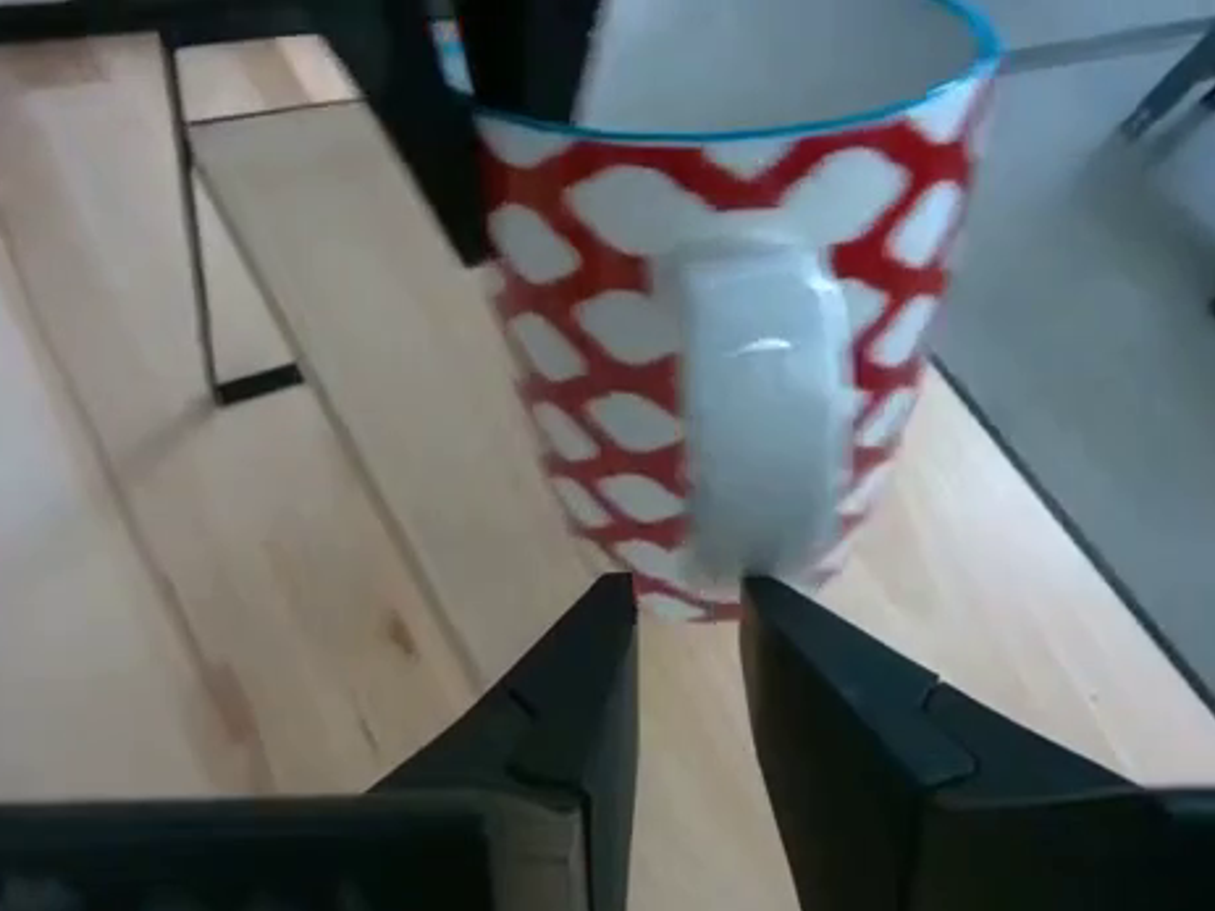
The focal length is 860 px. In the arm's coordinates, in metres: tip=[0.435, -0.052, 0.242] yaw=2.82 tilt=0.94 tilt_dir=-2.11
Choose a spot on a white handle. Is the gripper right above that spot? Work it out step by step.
White handle: pixel (751, 292)
Going straight down, the gripper lands at: (467, 860)
Offset right in the image: about -0.004 m
Offset up in the image: about 0.030 m
Image right, in the arm's axes = (cos(yaw), sin(yaw)) = (cos(2.82), sin(2.82)) = (-0.949, 0.316)
Image up, in the arm's axes = (-sin(yaw), cos(yaw)) = (-0.316, -0.949)
Move = offset right * image right + offset up * image up = -0.004 * (-0.949, 0.316) + 0.030 * (-0.316, -0.949) = (-0.006, -0.030) m
Target = tip + move = (0.435, -0.052) + (-0.006, -0.030) = (0.429, -0.082) m
Distance to move = sqrt((-0.006)^2 + (-0.030)^2) = 0.031 m
Lined up (within 0.02 m)? 0.031 >= 0.02, so no
